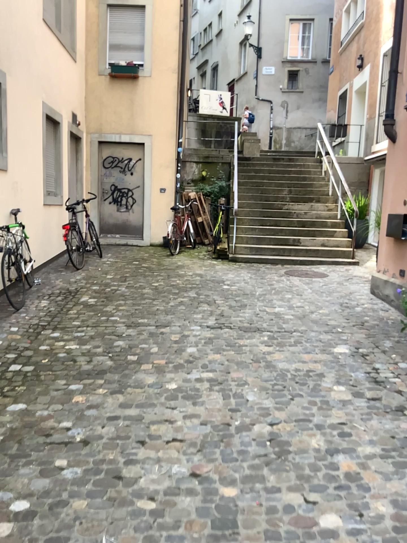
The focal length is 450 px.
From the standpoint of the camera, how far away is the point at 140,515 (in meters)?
2.08

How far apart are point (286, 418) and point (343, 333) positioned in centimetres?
185

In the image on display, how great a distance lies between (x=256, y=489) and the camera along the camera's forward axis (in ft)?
7.40

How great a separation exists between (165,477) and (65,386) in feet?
4.24

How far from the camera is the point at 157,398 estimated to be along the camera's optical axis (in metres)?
3.14

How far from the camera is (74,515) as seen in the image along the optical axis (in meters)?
2.07

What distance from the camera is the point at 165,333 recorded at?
4.45 meters

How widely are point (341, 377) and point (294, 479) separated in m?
1.34

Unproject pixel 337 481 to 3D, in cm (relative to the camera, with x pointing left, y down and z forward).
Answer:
(-69, 111, 231)

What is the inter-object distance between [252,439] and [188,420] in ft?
1.44

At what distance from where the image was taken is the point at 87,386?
332 centimetres

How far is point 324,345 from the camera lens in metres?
4.16

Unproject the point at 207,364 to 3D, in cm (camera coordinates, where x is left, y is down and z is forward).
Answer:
(-4, 83, 372)

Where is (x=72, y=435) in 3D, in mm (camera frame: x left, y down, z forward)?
(787, 1020, 2699)

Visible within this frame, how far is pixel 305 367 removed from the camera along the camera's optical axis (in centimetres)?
369

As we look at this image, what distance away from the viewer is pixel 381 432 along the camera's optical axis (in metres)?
2.75
